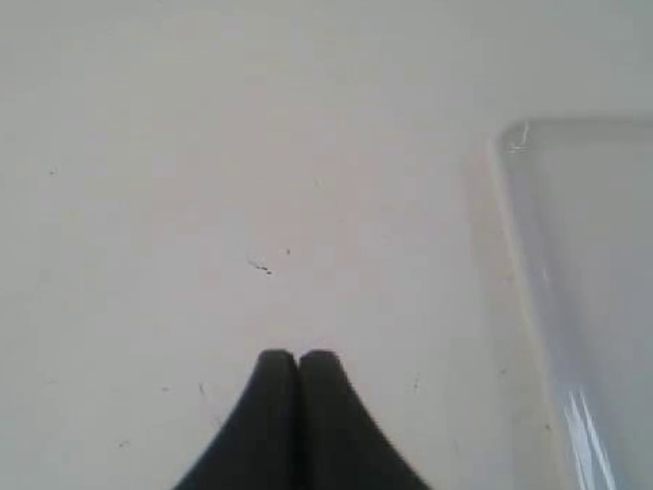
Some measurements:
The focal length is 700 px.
<question>the tray seen at (520,153) or the spot at (633,456) nearer to camera</question>
<answer>the spot at (633,456)</answer>
<question>What is the distance between the tray seen at (520,153) and the spot at (632,105), measured point to point?</question>
<answer>approx. 8.6 cm</answer>
<question>The spot at (140,346) — depth?</question>
<answer>approx. 28.7 cm</answer>
